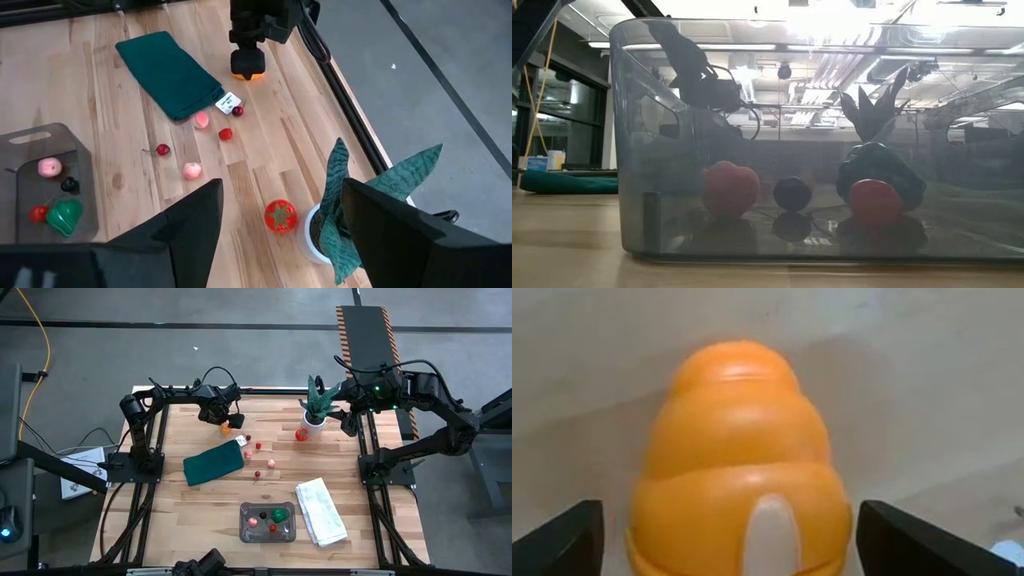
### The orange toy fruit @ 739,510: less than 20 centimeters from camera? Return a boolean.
True

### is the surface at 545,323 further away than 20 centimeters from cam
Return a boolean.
False

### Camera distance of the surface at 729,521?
Approximately 8.7 centimeters

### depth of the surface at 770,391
Approximately 9.6 centimeters

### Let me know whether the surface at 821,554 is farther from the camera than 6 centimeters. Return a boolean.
True

